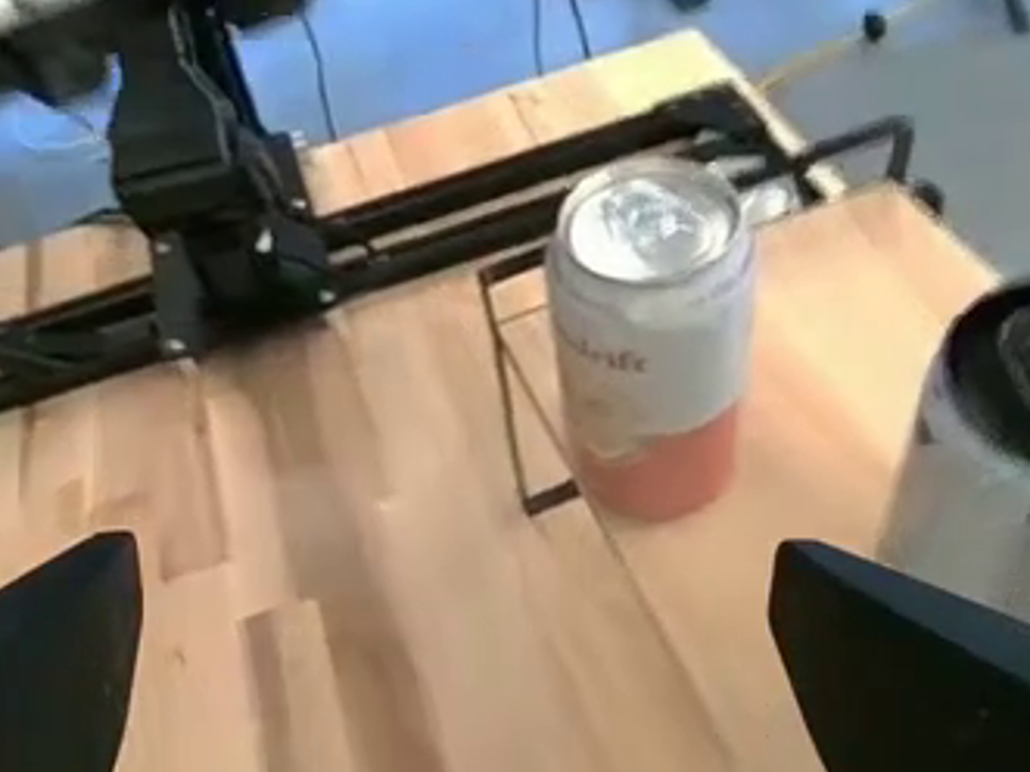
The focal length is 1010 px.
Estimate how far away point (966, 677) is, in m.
0.076
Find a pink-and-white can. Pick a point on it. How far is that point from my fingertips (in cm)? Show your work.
Where the fingertips would meet: at (485, 574), depth ≈ 10.9 cm
Pink-and-white can: at (648, 337), depth ≈ 30.2 cm
Forward = object depth − fingertip depth = 30.2 − 10.9 = 19.3 cm
Right of the fingertips ≈ 6.8 cm
Down from the fingertips ≈ -3.8 cm
Distance = √(forward² + right² + down²) = √(19.3² + 6.8² + (-3.8)²) = 20.8 cm
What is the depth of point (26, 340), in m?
0.688
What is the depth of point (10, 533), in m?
0.639
